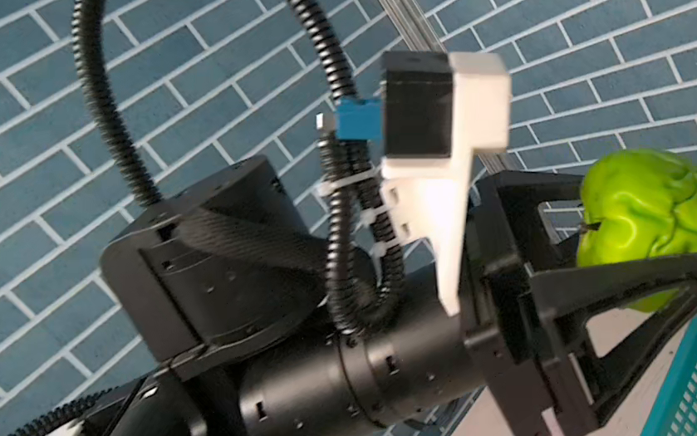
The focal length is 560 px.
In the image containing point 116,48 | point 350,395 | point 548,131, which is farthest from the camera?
point 548,131

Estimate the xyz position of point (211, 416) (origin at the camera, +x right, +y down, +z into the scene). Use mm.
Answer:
(-48, 70, 237)

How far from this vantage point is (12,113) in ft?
2.287

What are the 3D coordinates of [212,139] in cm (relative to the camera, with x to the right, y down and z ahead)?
(-16.0, -9.3, 77.3)

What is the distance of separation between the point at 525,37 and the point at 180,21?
43.8 centimetres

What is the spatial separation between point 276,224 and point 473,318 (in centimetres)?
7.9

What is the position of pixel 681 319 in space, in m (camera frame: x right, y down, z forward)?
(0.132, 0.039, 0.201)

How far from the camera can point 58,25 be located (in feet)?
2.338

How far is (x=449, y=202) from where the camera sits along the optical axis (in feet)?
0.637

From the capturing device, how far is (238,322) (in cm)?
22.3

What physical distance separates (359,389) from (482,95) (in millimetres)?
113

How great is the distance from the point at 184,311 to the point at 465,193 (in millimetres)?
111

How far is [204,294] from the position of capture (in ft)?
0.725

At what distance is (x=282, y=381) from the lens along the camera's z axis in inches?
9.05

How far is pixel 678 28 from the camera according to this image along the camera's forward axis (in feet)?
1.739

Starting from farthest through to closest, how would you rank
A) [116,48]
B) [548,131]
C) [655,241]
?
[548,131] > [116,48] > [655,241]

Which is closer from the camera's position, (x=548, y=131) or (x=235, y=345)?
(x=235, y=345)

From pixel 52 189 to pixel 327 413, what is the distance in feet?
1.898

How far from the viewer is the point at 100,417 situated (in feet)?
0.895

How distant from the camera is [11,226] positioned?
0.695 metres

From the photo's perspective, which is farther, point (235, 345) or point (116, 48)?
point (116, 48)

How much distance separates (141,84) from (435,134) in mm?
625

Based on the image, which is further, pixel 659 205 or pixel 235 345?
pixel 235 345
